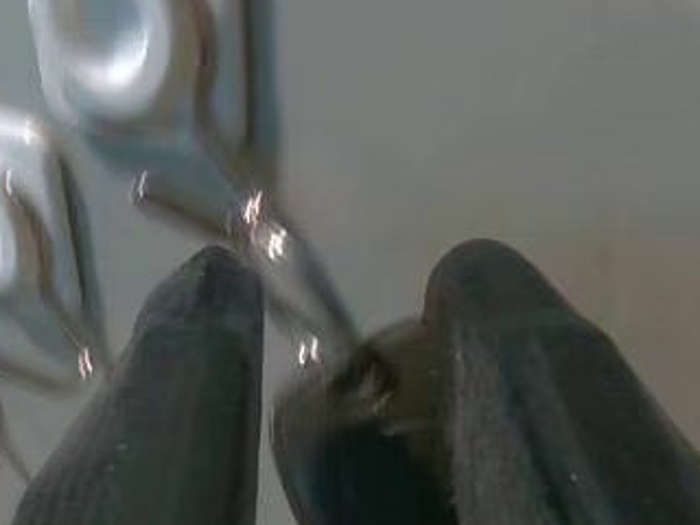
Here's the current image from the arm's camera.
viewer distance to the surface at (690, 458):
7 centimeters
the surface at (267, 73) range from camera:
13 centimeters
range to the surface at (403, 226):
13 centimeters
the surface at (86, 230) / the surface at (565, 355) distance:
12 centimeters
